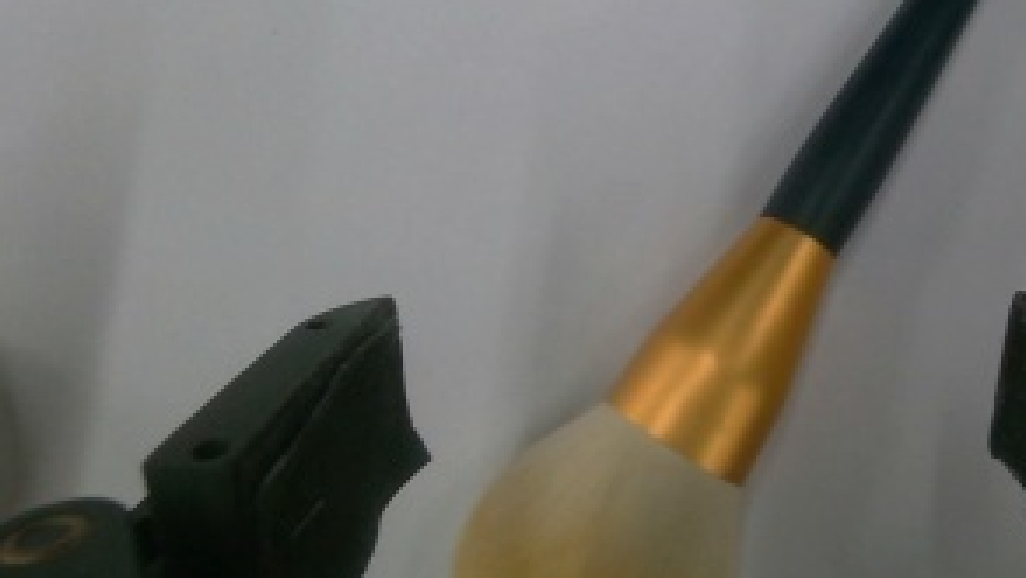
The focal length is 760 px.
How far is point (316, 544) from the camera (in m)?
0.073
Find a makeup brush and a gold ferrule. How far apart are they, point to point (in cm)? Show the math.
Makeup brush: at (593, 576), depth ~ 11.8 cm
Gold ferrule: at (702, 390), depth ~ 13.0 cm
Gap across the image ~ 3.3 cm
Depth gap = 13.0 - 11.8 = 1.2 cm
Distance = sqrt(gap across the image**2 + depth gap**2) = sqrt(3.3**2 + 1.2**2) = 3.5 cm
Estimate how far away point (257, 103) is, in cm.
15.6
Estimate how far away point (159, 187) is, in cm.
15.6
